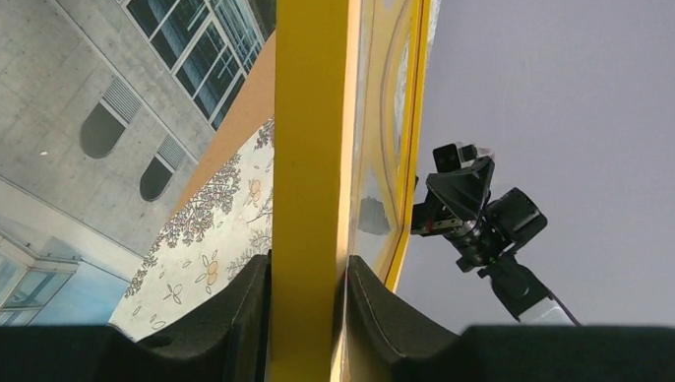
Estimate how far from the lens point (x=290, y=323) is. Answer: ~11.0 centimeters
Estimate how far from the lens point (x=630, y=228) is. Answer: ~75.3 centimeters
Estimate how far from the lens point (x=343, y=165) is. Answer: ~10.2 centimeters
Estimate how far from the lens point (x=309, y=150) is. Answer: ~10.1 centimeters
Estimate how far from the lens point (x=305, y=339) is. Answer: ~11.0 centimeters
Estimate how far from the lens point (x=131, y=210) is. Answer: ~17.8 centimeters
